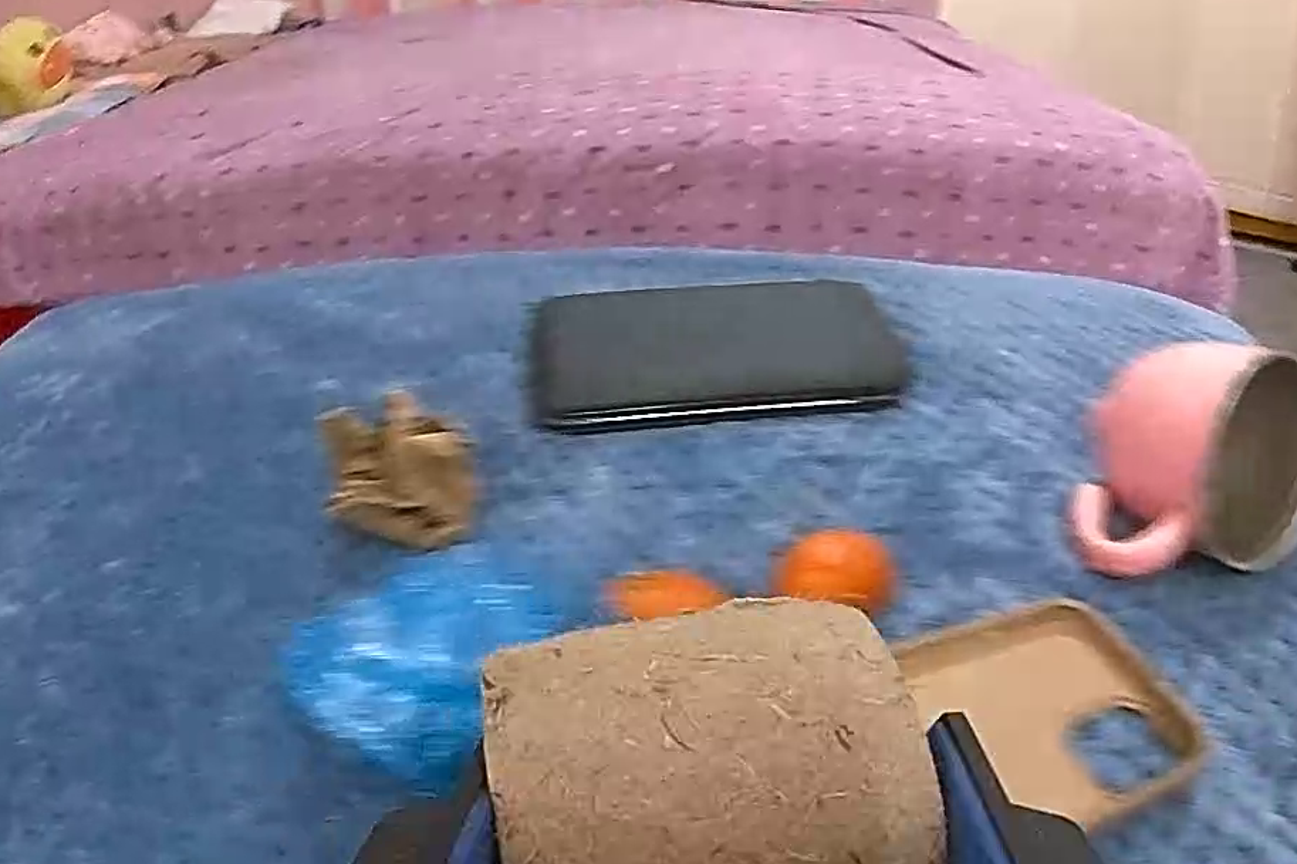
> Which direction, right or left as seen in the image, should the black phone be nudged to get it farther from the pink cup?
Left.
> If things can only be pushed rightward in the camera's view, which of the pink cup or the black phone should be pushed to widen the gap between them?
The pink cup.
